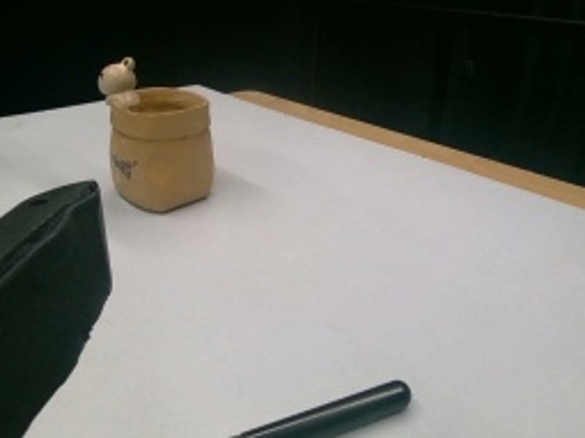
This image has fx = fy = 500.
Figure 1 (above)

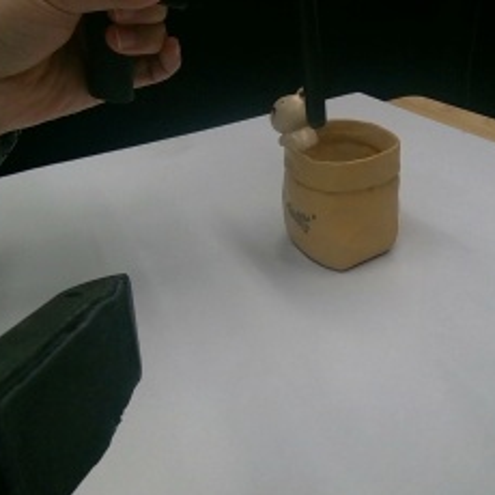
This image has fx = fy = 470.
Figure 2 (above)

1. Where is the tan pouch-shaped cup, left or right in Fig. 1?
left
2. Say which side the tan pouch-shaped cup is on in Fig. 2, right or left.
right
